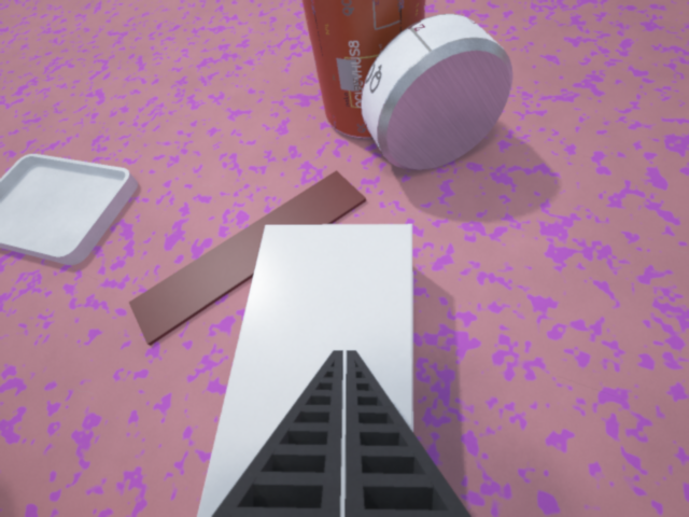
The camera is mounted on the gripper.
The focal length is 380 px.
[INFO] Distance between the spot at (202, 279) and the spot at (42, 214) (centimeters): 15.2
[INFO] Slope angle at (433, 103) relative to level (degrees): 90
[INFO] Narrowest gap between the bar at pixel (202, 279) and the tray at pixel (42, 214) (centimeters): 5.8
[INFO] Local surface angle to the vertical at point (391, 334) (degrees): 90
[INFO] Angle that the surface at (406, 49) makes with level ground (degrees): 27
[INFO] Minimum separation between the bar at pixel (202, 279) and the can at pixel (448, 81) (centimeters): 2.7
